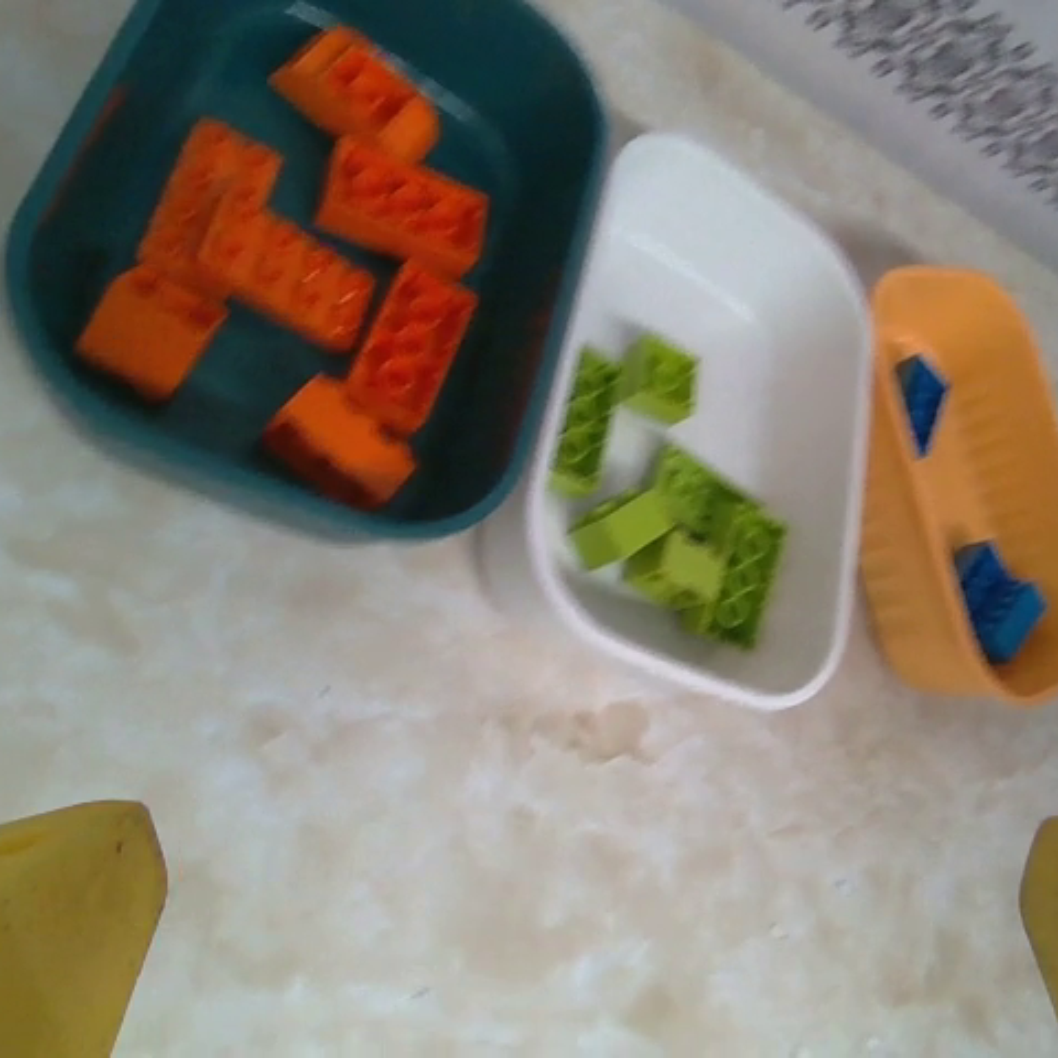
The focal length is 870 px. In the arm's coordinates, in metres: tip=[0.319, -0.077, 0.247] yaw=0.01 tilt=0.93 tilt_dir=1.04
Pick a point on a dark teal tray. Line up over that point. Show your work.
Dark teal tray: pixel (510, 89)
Going straight down, the gripper lands at: (178, 822)
Gap right in the picture ≈ 0.083 m
Gap up in the picture ≈ 0.303 m
Picture right, in the arm's axes = (cos(yaw), sin(yaw)) = (cos(0.01), sin(0.01)) = (1.000, 0.010)
Picture up, in the arm's axes = (-sin(yaw), cos(yaw)) = (-0.010, 1.000)
Move = gap right × picture right + gap up × picture up = 0.083 × (1.000, 0.010) + 0.303 × (-0.010, 1.000) = (0.080, 0.304) m
New position = tip + move = (0.319, -0.077) + (0.080, 0.304) = (0.399, 0.227) m
Distance to move = √(0.080² + 0.304²) = 0.314 m
Lined up before moving (within 0.02 m)? 0.314 ≥ 0.02, so no
